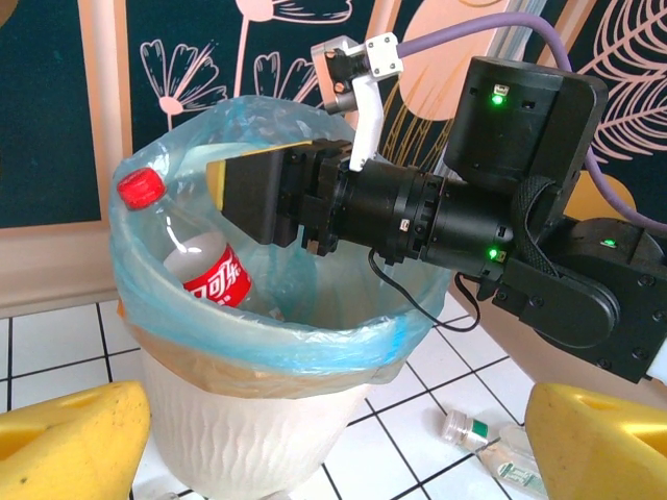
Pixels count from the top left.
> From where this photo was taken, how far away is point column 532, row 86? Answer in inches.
Somewhere near 7.8 inches.
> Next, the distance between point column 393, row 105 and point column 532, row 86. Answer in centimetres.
Roughly 51.0 centimetres.
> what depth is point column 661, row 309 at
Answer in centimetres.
Its depth is about 18.4 centimetres.
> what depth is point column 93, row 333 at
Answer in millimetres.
548 millimetres from the camera.
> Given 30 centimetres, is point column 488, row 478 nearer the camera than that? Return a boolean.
false
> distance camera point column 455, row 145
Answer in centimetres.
I'd estimate 22.7 centimetres.
